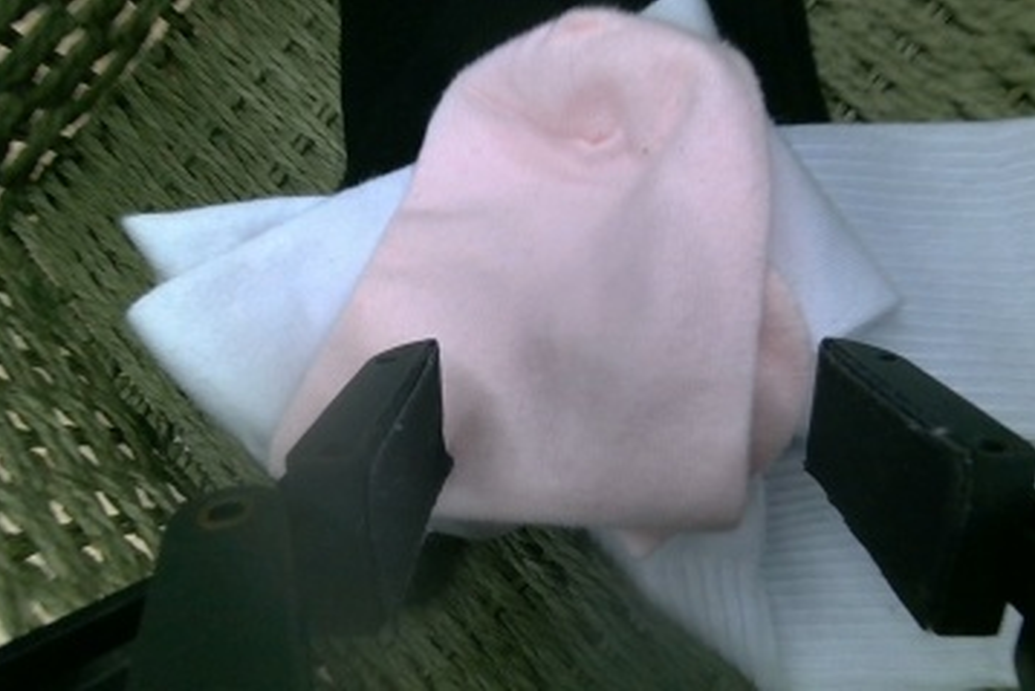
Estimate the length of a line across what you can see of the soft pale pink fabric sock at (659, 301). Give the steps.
True size ≈ 8.3 cm
Opposite edges: (390, 226), (805, 342)
Apparent size = sqrt((805 - 390)^2 + (342 - 226)^2) = 431 px
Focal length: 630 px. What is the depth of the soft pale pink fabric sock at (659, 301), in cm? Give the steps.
Distance from the camera = focal length * true size / apparent size = 630 * 8.3 / 431 = 12.1 cm
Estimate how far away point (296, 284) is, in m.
0.131
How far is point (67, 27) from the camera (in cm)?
16.5
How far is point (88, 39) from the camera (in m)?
0.170
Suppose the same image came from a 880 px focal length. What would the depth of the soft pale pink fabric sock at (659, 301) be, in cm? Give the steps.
Distance from the camera = focal length * true size / apparent size = 880 * 8.3 / 431 = 16.9 cm
